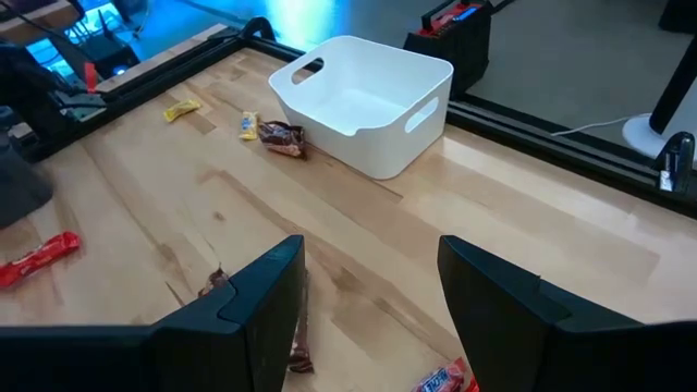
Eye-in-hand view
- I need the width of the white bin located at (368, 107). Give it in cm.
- Maybe 22 cm.
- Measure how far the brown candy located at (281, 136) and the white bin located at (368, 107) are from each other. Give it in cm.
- Roughly 13 cm.
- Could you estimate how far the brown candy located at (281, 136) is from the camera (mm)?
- Maybe 437 mm.
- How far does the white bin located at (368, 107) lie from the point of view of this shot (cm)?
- About 49 cm from the camera.
